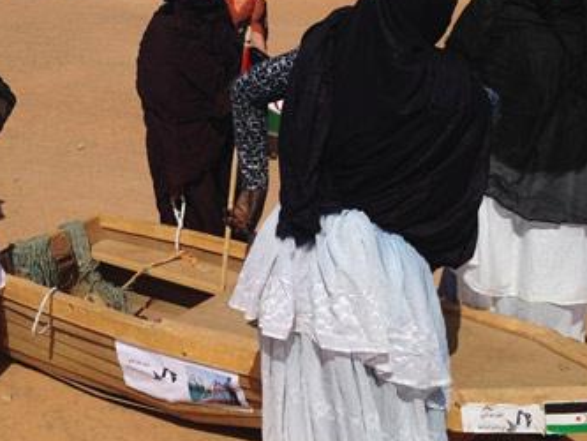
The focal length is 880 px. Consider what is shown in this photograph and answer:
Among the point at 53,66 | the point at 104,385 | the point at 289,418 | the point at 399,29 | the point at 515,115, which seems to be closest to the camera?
the point at 399,29

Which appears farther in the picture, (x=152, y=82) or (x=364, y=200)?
(x=152, y=82)

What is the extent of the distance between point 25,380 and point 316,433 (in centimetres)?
177

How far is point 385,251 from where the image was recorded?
224 centimetres

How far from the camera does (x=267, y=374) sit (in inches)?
99.3

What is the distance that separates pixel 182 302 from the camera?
14.4 feet

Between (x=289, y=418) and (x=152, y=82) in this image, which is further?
(x=152, y=82)

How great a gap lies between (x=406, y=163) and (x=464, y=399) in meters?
0.84

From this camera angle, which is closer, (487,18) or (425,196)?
(425,196)

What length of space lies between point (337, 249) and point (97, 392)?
176cm

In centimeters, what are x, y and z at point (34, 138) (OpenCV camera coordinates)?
(-228, -72, 770)

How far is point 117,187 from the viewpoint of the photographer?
6433 millimetres

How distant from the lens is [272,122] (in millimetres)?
6688

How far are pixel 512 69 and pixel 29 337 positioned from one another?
2.17 m

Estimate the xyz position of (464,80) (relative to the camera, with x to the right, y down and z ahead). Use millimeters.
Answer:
(415, -341, 2139)

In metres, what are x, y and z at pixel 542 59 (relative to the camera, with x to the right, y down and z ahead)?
(0.80, -0.52, 2.85)

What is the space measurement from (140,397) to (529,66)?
1.88 m

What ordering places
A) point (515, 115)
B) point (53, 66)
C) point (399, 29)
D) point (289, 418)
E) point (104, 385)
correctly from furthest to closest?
point (53, 66) → point (104, 385) → point (515, 115) → point (289, 418) → point (399, 29)

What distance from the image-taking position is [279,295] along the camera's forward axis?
2.34m

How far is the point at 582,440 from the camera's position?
3.55m

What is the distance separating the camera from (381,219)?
2.24 metres

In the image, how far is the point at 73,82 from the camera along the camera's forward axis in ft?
32.6

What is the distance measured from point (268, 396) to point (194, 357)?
621 millimetres
